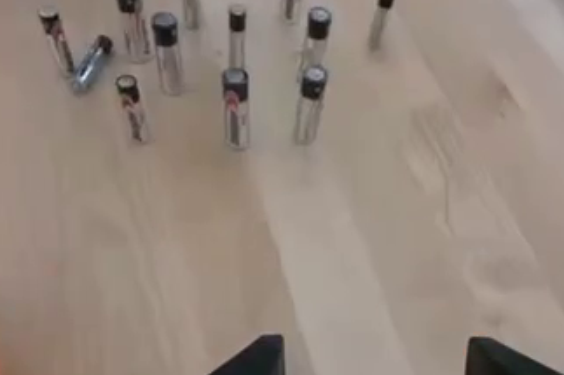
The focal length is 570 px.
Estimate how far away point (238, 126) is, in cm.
32.0
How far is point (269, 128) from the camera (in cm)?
34.7
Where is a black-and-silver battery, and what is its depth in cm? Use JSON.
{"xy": [166, 27], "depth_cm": 31.2}
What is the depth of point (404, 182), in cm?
33.8
